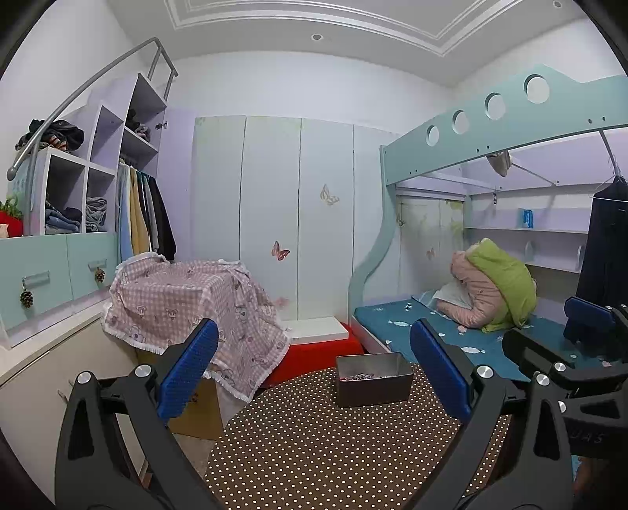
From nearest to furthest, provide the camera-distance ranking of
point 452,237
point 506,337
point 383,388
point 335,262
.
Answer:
point 506,337, point 383,388, point 335,262, point 452,237

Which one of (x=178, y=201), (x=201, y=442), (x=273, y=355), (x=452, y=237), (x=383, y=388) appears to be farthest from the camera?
(x=452, y=237)

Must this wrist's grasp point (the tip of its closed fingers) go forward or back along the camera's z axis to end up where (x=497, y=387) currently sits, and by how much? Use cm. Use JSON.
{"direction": "back", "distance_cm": 7.6}

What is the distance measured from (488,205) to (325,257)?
148.3 cm

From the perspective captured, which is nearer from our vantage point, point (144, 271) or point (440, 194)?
point (144, 271)

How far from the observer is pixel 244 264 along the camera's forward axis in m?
1.571

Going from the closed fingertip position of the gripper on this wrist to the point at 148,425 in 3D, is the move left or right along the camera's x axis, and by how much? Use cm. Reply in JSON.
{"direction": "left", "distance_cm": 4.7}

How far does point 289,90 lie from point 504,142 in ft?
4.970

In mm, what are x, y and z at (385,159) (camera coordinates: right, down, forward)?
(527, -688, 1643)

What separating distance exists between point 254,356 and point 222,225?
0.855 m

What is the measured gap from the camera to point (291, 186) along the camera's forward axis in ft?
5.213

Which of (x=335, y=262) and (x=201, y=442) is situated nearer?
(x=201, y=442)

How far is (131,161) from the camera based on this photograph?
3.770 feet

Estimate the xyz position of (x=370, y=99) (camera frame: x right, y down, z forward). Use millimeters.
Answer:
(468, -1263, 1666)

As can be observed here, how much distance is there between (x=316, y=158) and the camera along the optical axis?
5.272 feet

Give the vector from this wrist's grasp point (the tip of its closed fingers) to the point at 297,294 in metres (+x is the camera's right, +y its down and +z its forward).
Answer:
(-0.114, 0.259, 1.538)

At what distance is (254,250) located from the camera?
1.578m

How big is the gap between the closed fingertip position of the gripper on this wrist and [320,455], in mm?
302

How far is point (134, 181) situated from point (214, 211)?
0.616 m

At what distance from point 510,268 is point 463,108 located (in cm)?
98.9

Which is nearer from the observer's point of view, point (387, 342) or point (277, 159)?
point (387, 342)

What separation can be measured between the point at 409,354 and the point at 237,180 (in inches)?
57.62

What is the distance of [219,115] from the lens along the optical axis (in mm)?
1434

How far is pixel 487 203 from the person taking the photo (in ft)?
5.439

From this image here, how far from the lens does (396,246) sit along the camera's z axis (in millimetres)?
1783

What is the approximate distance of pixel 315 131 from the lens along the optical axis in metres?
1.587

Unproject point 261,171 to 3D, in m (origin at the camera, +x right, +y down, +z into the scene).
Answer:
(-0.356, -0.546, 1.537)
